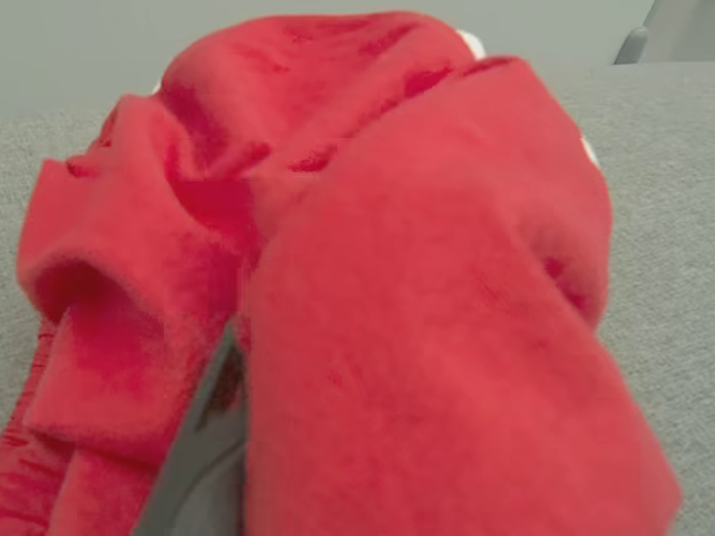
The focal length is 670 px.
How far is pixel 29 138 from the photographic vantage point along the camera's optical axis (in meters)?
0.258

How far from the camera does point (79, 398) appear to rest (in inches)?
3.71

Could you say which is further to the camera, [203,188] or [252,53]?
[252,53]

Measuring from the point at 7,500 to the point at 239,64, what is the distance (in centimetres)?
9.4

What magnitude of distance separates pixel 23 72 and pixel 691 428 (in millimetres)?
550

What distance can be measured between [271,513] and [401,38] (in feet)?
0.331

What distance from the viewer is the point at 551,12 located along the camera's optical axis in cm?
87.4

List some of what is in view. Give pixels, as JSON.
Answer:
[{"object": "plain red shirt", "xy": [413, 333]}]

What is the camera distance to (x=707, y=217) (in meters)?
0.297

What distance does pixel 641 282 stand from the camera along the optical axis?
0.248m

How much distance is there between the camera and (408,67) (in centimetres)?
12.6

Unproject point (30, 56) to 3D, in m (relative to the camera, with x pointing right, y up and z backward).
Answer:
(-0.276, 0.182, -0.530)

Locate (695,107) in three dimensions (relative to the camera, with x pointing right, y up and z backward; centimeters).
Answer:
(18.6, 8.9, -39.9)

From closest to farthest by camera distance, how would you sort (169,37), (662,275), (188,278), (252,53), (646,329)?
(188,278) < (252,53) < (646,329) < (662,275) < (169,37)

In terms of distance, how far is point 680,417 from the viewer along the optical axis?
20.2cm

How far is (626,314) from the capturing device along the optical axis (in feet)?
0.764

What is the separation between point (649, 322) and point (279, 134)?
0.529ft
